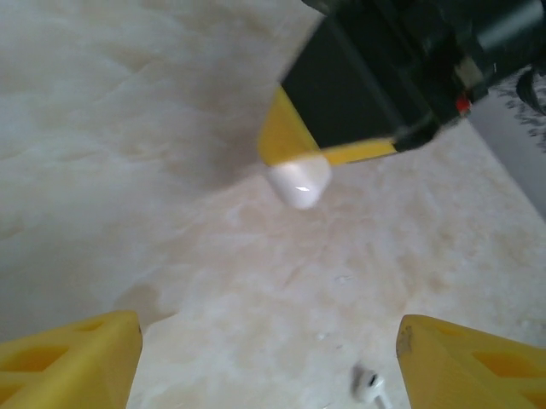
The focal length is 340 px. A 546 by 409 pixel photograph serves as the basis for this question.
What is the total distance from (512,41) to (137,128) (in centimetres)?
22.0

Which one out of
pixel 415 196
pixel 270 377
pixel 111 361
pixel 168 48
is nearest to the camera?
pixel 111 361

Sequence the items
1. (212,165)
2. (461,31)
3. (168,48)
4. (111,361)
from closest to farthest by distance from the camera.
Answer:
(111,361) → (461,31) → (212,165) → (168,48)

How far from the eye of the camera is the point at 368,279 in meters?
0.285

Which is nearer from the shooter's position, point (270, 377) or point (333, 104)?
point (333, 104)

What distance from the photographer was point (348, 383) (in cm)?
23.3

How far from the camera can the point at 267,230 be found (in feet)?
0.842

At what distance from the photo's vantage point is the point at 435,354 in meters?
0.072

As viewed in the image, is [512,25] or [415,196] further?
[415,196]

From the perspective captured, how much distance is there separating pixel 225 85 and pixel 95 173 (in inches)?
5.78

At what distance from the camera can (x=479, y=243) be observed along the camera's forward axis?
40.0 centimetres

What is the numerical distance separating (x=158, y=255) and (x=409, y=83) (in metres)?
0.165

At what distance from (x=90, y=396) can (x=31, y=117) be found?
20.0 centimetres

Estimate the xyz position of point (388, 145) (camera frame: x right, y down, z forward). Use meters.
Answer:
(0.074, -0.038, 0.203)

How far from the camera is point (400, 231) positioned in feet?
1.097

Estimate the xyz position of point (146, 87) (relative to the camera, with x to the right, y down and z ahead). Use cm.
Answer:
(-9.4, -9.3, 25.9)

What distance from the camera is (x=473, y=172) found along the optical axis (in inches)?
18.68

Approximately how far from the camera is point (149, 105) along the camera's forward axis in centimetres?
25.3

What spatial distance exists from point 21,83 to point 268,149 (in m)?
0.171

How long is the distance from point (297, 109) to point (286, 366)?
16.2cm

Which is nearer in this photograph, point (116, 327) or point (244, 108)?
point (116, 327)

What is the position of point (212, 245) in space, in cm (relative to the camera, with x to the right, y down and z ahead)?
(-3.7, 2.6, 22.8)

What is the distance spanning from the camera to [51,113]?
0.213 meters
